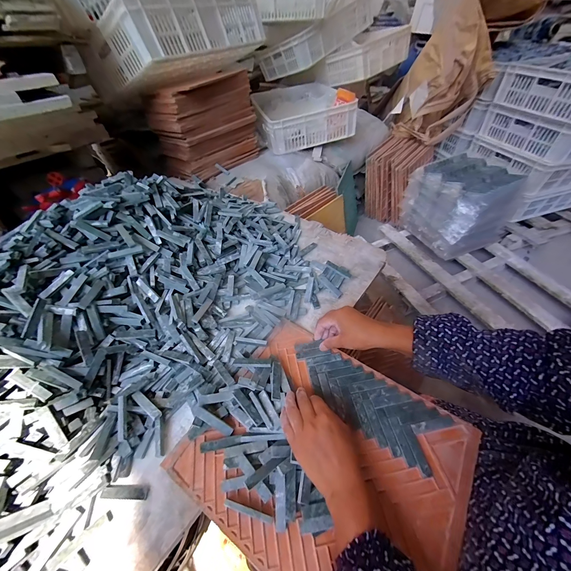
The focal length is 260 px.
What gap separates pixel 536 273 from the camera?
1.070 meters

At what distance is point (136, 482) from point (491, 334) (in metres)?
0.526

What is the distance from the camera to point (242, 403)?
1.315ft

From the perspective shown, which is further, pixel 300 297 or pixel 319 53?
pixel 319 53

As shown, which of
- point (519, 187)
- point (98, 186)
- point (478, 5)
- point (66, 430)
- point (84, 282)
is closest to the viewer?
point (66, 430)

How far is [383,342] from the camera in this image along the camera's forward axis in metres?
0.394

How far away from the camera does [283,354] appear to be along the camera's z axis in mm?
474

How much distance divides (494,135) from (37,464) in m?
1.961

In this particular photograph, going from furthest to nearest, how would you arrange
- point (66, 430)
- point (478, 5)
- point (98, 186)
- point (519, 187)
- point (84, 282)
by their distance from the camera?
point (478, 5) > point (519, 187) > point (98, 186) > point (84, 282) > point (66, 430)

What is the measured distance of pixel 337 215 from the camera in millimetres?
1138

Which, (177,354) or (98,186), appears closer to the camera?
(177,354)

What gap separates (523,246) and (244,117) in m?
1.374

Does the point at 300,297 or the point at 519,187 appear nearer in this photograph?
the point at 300,297

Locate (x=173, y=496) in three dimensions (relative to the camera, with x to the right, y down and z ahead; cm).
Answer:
(-14.9, 28.2, 34.3)

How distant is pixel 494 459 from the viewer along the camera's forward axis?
1.171ft

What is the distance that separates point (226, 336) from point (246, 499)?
0.251m

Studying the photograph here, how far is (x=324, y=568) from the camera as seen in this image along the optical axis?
30.0 cm

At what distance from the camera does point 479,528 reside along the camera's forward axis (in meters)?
0.295

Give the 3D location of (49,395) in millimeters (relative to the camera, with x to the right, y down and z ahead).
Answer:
(-348, 162, 380)

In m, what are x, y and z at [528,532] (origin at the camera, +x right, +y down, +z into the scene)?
(0.204, 0.208, 0.216)

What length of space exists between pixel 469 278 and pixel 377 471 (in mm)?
1002

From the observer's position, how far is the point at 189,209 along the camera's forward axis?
62.3cm

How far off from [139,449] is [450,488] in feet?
1.441
